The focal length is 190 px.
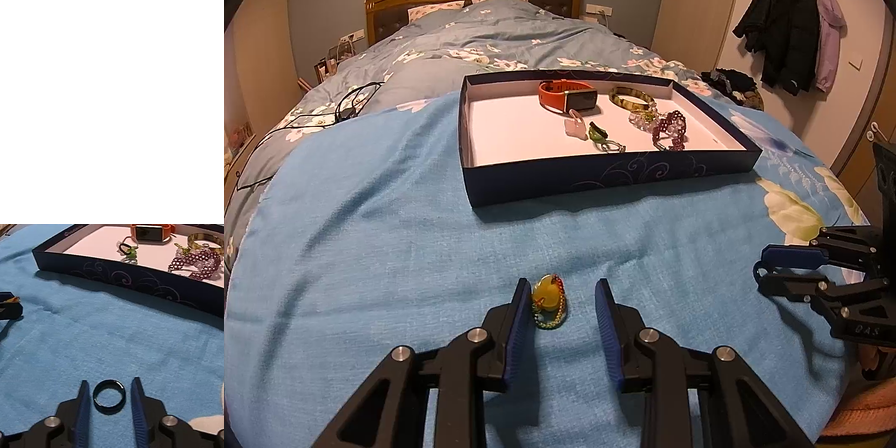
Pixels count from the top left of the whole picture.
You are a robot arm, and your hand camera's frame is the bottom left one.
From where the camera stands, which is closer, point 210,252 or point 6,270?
point 210,252

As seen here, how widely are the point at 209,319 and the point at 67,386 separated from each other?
0.13 metres

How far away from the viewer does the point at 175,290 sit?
164 millimetres

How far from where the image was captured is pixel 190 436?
67mm

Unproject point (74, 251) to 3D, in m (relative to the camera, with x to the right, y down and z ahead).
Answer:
(-0.057, -0.130, 0.273)

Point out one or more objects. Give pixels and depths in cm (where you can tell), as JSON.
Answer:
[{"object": "orange smartwatch", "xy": [150, 232], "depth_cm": 25.2}, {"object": "dark ring", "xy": [109, 397]}, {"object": "dark blue tray", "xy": [139, 284], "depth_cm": 18.3}]

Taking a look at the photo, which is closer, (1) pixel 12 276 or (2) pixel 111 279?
(2) pixel 111 279

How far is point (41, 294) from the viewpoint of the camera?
21.2cm

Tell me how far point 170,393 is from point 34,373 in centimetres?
10.4

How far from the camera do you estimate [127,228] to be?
0.31m

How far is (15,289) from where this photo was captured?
0.23 meters

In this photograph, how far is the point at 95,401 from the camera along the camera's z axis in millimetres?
123

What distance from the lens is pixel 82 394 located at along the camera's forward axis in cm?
10.4

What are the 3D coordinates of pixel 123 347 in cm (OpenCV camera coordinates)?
(0.9, 0.9, 15.0)

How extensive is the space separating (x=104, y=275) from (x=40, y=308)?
0.08 m

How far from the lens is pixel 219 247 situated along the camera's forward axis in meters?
0.24

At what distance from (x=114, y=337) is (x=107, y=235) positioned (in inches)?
8.82
